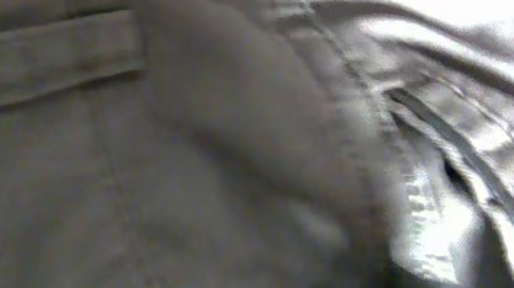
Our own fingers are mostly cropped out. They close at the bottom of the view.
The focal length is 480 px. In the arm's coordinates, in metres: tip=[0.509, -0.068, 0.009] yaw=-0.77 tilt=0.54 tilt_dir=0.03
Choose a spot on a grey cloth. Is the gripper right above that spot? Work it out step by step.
Grey cloth: at (130, 74)
Going straight down, the gripper lands at: (172, 261)
Offset right in the picture: about -0.009 m
Offset up in the picture: about 0.043 m
Picture right, in the arm's axes = (cos(yaw), sin(yaw)) = (cos(-0.77), sin(-0.77)) = (0.718, -0.696)
Picture up, in the arm's axes = (-sin(yaw), cos(yaw)) = (0.696, 0.718)
Move = offset right * picture right + offset up * picture up = -0.009 * (0.718, -0.696) + 0.043 * (0.696, 0.718) = (0.023, 0.037) m
Goal = tip + move = (0.509, -0.068) + (0.023, 0.037) = (0.532, -0.031) m
Length of the move = sqrt(0.023^2 + 0.037^2) = 0.044 m
Lined up (within 0.02 m)? 0.044 >= 0.02, so no
